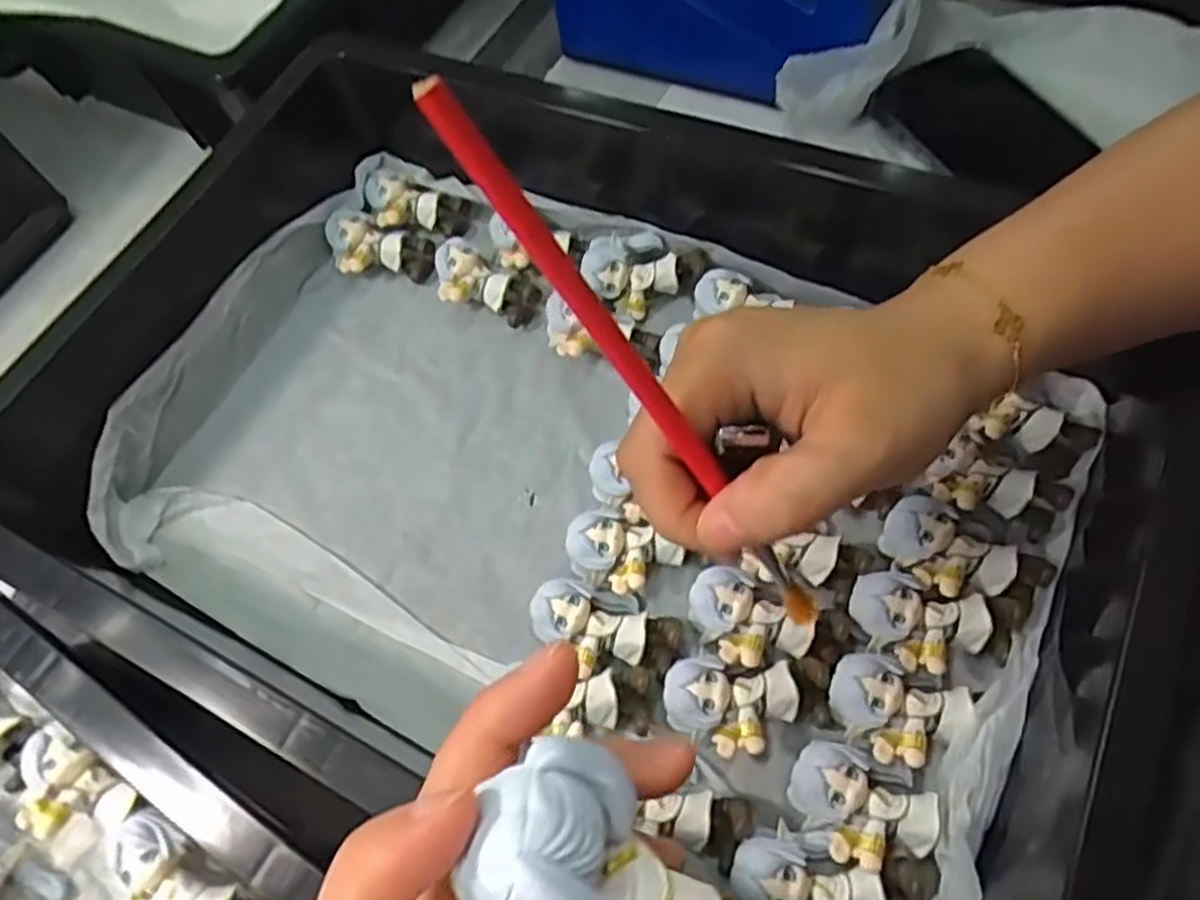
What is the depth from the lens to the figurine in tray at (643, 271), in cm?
40.7
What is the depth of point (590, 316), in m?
0.180
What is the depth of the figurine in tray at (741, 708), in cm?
29.8
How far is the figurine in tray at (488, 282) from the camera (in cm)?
41.8
